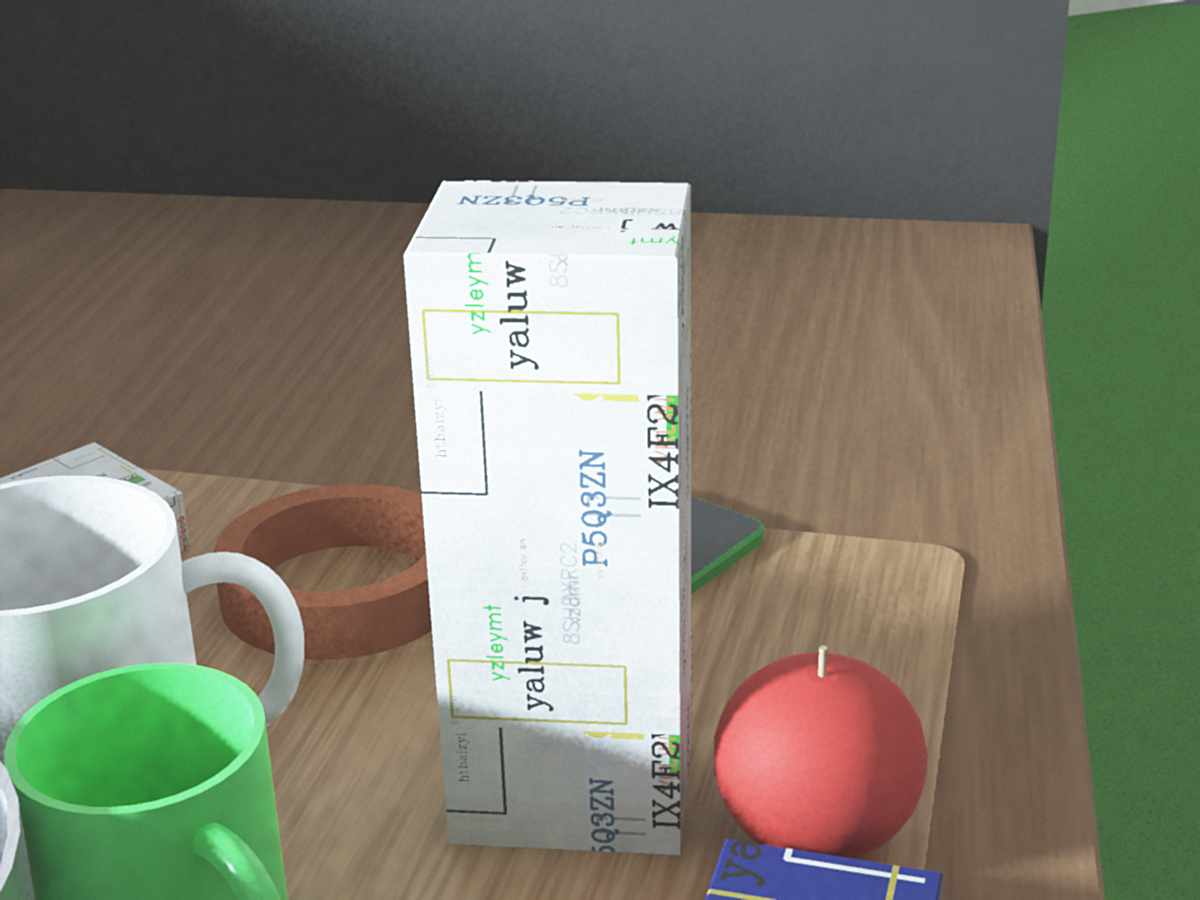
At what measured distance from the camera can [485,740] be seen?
0.607 metres

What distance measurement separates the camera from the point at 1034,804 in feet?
2.116

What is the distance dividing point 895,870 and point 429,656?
9.01 inches

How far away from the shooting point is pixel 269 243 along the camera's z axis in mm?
1142

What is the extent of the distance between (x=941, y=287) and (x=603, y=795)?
0.523 metres

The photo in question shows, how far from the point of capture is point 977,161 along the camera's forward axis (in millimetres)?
1129

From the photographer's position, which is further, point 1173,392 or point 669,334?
point 1173,392

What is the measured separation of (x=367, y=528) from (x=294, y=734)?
136mm

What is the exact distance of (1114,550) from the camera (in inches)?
94.14

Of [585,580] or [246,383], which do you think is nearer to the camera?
[585,580]

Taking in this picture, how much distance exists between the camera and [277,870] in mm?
562

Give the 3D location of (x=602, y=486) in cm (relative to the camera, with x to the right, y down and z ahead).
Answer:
(0.1, 1.1, 56.0)

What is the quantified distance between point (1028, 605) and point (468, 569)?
0.917 feet

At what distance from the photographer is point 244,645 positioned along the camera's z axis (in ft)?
2.430

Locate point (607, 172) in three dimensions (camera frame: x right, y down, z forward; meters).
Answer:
(0.005, -0.172, 1.170)

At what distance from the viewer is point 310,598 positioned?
0.725 meters

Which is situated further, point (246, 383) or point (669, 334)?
point (246, 383)
